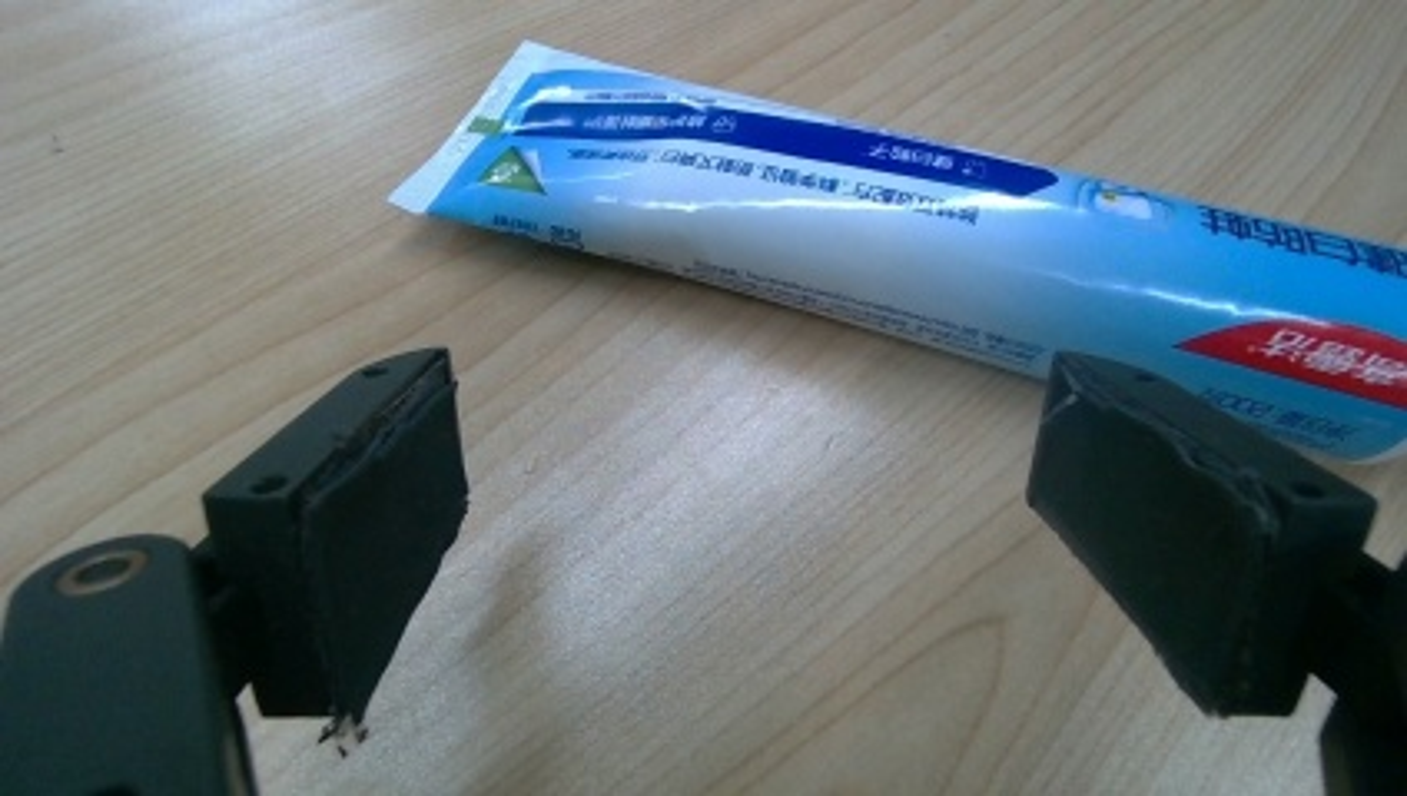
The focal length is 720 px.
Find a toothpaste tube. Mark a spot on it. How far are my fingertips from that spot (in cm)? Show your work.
Where the fingertips would meet: pixel (767, 411), depth ≈ 11.2 cm
Toothpaste tube: pixel (990, 257), depth ≈ 12.4 cm
Forward = object depth − fingertip depth = 12.4 − 11.2 = 1.2 cm
Right of the fingertips ≈ 4.0 cm
Down from the fingertips ≈ -2.6 cm
Straight-line distance = √(forward² + right² + down²) = √(1.2² + 4.0² + (-2.6)²) = 4.9 cm
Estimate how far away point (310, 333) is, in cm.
14.4
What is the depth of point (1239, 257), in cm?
11.7
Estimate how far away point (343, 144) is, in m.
0.168
